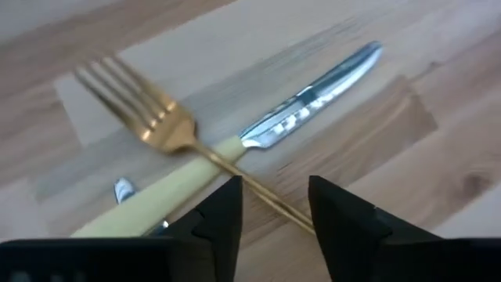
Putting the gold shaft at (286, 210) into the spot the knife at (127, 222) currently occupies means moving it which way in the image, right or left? left
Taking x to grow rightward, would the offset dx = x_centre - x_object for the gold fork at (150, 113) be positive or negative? positive
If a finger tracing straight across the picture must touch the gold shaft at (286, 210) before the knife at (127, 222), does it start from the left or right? right
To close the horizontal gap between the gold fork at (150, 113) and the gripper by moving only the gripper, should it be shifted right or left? left
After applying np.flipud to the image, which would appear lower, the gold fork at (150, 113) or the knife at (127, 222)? the gold fork
